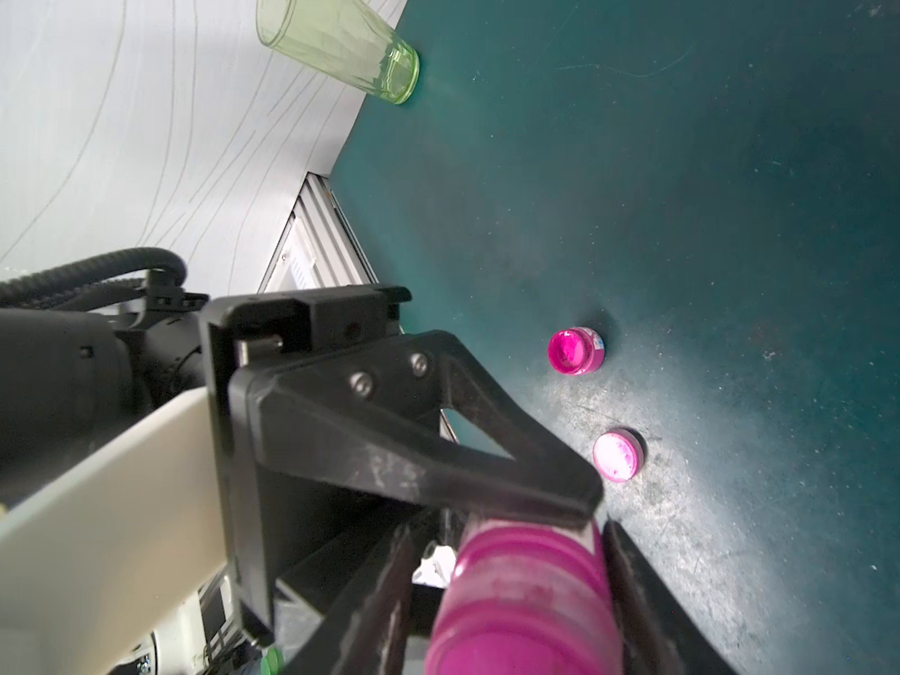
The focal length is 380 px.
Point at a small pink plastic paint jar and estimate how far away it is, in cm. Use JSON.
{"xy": [577, 347], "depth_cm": 26.8}
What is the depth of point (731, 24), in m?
0.240
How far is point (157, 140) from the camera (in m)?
0.453
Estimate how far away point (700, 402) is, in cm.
24.6
